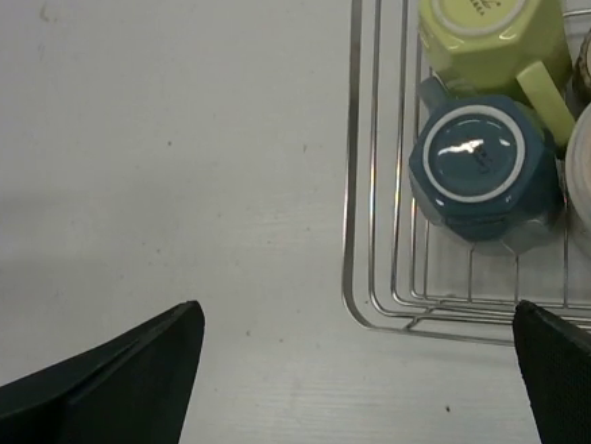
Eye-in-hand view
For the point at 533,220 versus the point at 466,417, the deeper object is the point at 466,417.
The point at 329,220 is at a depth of 428 mm.
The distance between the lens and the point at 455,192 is 242 mm.
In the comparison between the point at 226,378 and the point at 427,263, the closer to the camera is the point at 427,263.
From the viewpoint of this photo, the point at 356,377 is 401 mm away.
